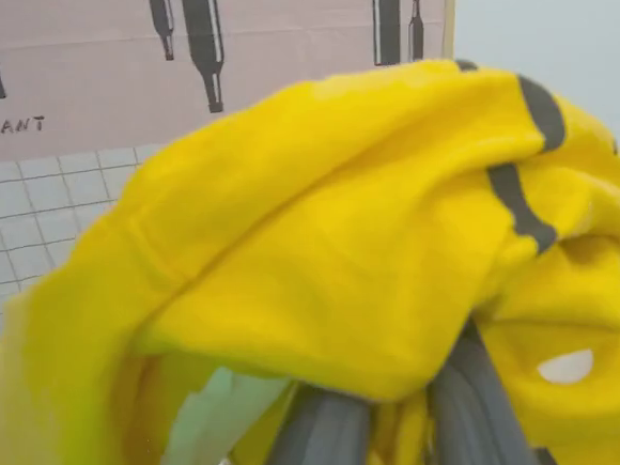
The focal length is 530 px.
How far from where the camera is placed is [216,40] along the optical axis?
28.96 inches

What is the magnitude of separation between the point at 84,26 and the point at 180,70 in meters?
0.123

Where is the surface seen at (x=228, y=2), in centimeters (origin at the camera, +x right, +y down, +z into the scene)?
(-11.0, -31.3, 71.8)

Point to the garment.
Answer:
(340, 263)

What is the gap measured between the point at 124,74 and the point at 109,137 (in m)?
0.090

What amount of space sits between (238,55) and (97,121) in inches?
8.32

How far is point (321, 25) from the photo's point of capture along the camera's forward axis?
2.495 feet

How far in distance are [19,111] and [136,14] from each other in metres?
0.195

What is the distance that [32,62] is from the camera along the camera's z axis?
692 mm

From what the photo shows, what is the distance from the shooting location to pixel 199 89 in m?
0.758

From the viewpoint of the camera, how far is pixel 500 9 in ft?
3.287

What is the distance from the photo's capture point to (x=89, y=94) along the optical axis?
0.725 meters

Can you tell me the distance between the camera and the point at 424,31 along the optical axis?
0.804m

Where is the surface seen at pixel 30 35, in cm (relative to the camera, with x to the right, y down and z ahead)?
(-34.3, -24.4, 67.9)

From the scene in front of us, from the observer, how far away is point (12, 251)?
79.1 centimetres
